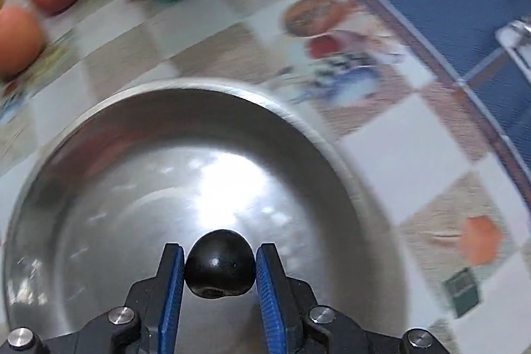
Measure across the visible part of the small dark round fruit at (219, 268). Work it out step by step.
Physical span ≈ 2.5 cm
Edges: (214, 230), (223, 297)
Span in the image = √((223 - 214)² + (297 - 230)²) = 68 px
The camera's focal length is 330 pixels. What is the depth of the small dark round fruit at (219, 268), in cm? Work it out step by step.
Distance = focal length · physical span / span in the image = 330 · 2.5 / 68 = 12.1 cm
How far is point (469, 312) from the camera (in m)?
0.13
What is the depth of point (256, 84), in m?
0.21
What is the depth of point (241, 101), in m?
0.18
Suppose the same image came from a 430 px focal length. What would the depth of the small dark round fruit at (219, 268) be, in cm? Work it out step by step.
Distance = focal length · physical span / span in the image = 430 · 2.5 / 68 = 15.8 cm
